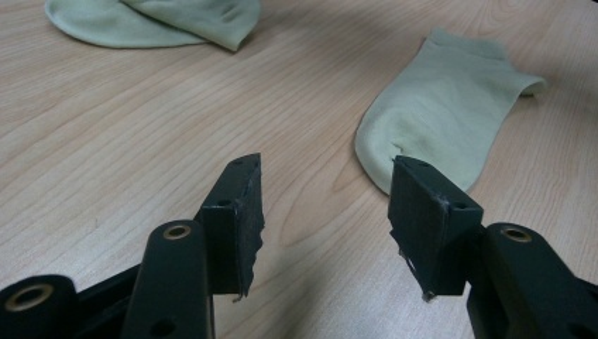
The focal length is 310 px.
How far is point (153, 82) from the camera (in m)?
0.17
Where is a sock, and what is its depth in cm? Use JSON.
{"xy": [432, 119], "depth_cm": 18.1}
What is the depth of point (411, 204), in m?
0.09
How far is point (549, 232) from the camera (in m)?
0.16
